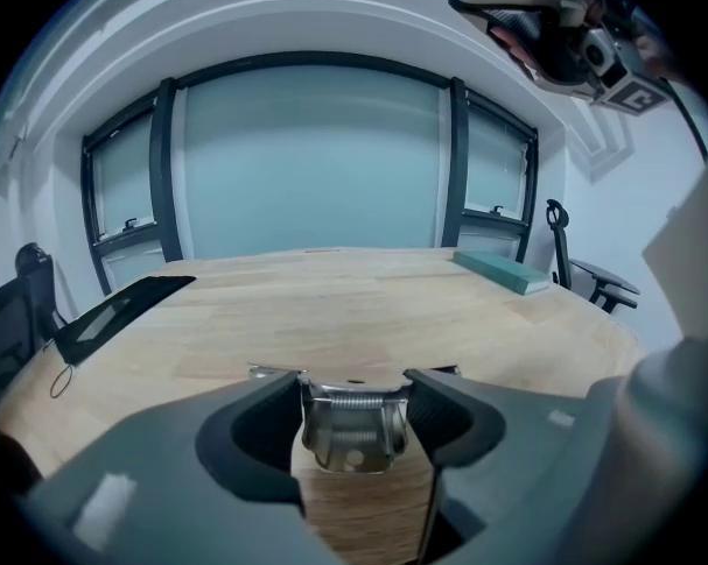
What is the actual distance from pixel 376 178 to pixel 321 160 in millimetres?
304

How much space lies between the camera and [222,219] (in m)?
0.802

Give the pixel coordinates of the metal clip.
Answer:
[351, 437]

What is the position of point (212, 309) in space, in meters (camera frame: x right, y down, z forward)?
(-0.227, 0.043, 0.235)

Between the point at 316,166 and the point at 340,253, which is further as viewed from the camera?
the point at 316,166

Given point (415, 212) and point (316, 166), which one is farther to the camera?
point (415, 212)

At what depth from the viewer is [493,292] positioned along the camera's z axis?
0.310 m

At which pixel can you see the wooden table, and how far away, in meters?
(314,305), 0.259 meters

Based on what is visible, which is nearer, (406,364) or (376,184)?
(406,364)

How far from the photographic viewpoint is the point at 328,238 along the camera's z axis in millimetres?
954

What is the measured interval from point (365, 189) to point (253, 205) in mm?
606

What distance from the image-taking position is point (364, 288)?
321 millimetres

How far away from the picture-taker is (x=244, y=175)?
739mm

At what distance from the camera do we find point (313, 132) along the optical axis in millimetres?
718

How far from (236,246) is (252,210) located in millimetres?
229

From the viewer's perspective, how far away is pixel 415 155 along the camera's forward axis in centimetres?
84.1

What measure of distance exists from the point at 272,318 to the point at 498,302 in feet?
1.254

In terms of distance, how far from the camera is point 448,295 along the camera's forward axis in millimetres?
297

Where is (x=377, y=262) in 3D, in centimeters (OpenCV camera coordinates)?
(6.5, -5.5, 48.2)
